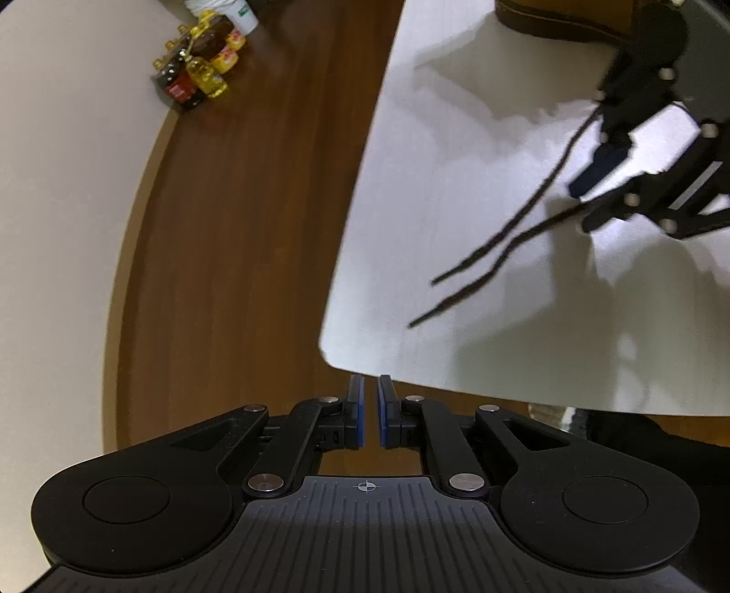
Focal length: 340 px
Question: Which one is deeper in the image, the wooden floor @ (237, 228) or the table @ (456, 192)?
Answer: the wooden floor

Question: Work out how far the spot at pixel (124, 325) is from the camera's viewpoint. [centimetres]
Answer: 117.5 centimetres

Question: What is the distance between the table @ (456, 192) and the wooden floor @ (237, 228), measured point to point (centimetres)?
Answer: 99.6 centimetres

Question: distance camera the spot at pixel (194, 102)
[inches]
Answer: 51.6 inches

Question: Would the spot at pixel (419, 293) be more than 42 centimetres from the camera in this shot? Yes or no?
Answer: no

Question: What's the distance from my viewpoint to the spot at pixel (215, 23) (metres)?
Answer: 1.090 metres

